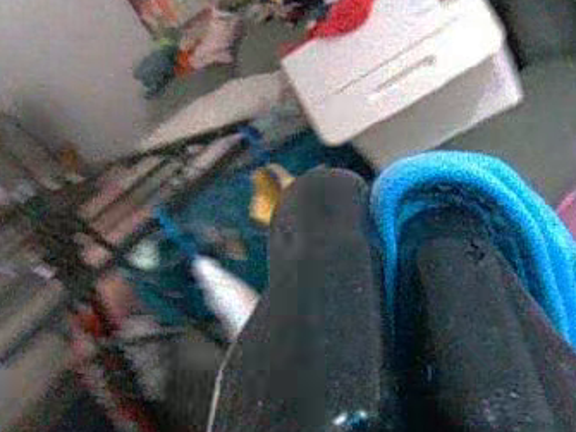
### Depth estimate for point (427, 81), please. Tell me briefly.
Roughly 1.086 metres from the viewpoint.

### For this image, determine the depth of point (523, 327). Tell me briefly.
0.066 metres or so.

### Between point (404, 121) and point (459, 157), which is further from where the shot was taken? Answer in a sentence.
My answer is point (404, 121).

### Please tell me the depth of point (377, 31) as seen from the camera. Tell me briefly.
Estimated at 1.075 metres.

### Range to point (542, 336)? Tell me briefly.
Estimated at 0.067 metres.

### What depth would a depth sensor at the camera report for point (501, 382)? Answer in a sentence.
It's roughly 0.061 metres from the lens.

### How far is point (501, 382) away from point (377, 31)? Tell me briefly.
Somewhere around 1.066 metres.

